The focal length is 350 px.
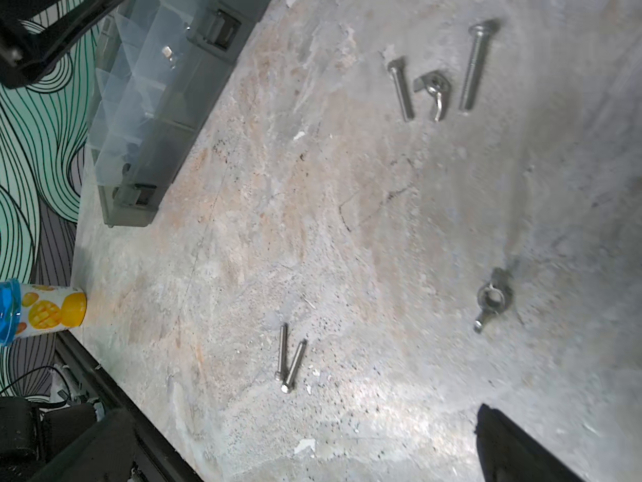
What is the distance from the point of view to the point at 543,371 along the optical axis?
156mm

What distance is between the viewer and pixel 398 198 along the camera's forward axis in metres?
0.204

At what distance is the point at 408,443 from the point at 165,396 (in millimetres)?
279

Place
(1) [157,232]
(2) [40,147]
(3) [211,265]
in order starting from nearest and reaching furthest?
(3) [211,265] < (1) [157,232] < (2) [40,147]

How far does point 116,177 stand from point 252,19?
0.229m

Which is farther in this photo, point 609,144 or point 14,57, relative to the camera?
point 14,57

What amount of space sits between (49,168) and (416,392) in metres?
0.767

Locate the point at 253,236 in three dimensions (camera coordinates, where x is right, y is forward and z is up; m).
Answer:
(-0.058, 0.286, 0.003)

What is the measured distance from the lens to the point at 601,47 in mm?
151

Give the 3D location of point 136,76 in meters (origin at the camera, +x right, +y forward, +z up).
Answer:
(-0.188, 0.333, 0.156)

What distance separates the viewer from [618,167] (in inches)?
5.72

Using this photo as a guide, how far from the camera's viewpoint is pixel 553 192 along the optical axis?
0.158 m

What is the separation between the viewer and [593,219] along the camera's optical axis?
0.490ft

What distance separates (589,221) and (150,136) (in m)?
0.342

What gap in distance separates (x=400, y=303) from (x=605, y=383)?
88 mm

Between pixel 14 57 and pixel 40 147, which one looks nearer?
pixel 14 57

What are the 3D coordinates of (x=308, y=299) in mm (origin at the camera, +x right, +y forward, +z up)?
(-10, 243, -38)

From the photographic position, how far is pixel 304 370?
24.1 centimetres

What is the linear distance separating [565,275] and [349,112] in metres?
0.147

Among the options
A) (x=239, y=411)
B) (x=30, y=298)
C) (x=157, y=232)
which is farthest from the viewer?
(x=30, y=298)

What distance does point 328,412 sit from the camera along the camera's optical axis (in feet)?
0.737

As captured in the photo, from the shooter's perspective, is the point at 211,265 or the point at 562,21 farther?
the point at 211,265

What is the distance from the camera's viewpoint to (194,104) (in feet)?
1.069
